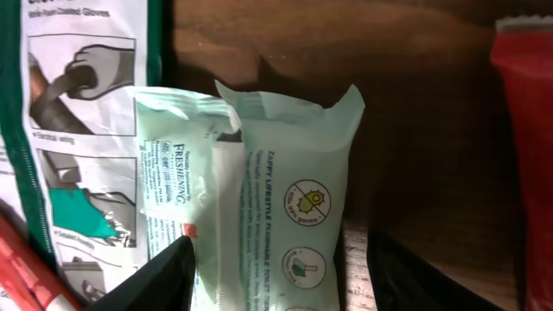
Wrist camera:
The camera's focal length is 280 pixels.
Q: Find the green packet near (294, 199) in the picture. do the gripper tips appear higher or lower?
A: lower
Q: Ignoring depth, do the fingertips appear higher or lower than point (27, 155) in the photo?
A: lower
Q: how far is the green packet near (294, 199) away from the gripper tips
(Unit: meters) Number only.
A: 0.025
